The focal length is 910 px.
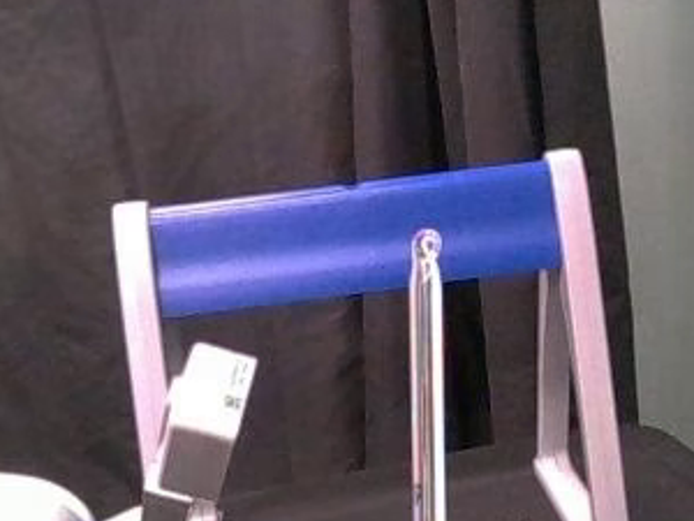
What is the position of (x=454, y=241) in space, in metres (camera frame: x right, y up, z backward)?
(0.069, 0.012, -0.580)

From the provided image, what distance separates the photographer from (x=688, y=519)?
25.57 inches

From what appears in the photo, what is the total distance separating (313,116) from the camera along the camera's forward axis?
1172 mm

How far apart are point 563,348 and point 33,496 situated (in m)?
0.380

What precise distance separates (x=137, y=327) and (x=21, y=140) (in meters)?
0.828

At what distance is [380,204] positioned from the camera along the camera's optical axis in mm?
578

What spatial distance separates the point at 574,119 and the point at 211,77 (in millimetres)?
532

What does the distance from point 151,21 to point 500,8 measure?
537mm

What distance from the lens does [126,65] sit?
48.95 inches

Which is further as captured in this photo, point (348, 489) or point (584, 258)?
point (348, 489)

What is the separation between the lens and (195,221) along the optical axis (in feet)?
1.876

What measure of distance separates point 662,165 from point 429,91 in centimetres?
40.1

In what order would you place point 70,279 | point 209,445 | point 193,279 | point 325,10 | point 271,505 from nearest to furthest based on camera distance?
point 209,445
point 193,279
point 271,505
point 325,10
point 70,279

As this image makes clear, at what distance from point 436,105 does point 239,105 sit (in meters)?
0.284

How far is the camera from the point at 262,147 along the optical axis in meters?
1.225

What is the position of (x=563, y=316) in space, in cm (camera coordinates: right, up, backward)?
(15.2, -3.9, -63.6)

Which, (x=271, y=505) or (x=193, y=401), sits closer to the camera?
(x=193, y=401)

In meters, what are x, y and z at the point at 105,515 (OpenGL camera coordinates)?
(-0.375, -0.396, -1.414)

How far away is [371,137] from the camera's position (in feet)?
3.577

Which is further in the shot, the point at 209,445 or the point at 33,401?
the point at 33,401

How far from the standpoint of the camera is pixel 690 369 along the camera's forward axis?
50.49 inches

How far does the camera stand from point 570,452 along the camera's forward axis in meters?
0.731

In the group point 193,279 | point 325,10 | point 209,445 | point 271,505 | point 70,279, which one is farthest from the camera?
point 70,279
